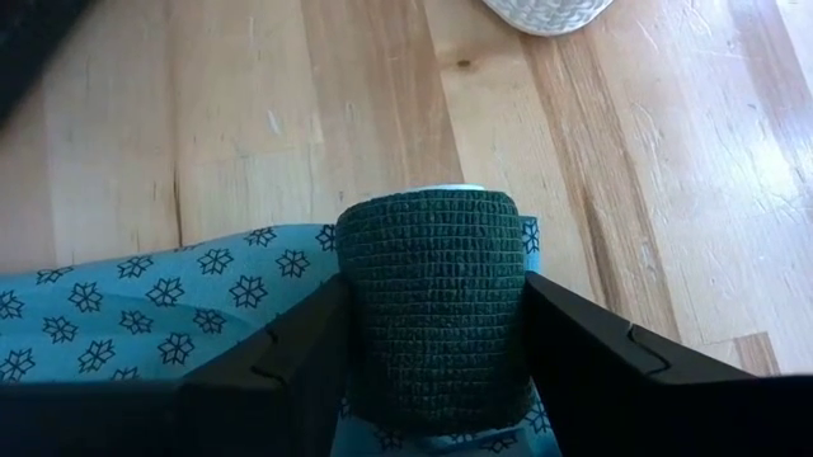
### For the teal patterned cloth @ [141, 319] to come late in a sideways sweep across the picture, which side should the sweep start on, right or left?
right

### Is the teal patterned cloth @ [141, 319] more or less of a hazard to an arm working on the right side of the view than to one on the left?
less

